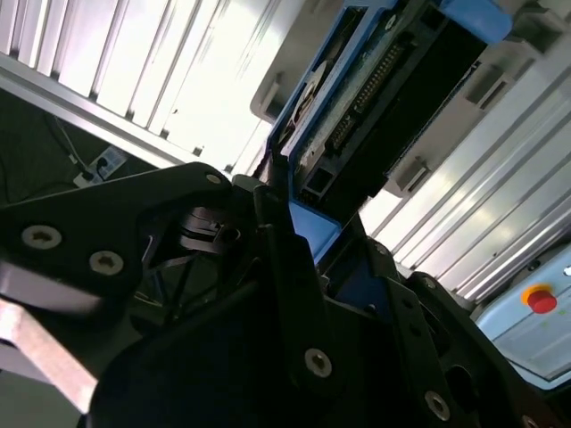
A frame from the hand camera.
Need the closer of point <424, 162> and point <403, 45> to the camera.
Point <403, 45>

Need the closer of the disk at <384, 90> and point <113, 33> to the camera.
The disk at <384, 90>

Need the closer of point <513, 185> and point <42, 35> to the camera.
Point <42, 35>

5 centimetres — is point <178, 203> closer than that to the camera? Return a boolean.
False

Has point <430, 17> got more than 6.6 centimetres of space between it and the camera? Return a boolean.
True

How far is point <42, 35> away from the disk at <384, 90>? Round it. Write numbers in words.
Thirty-eight centimetres

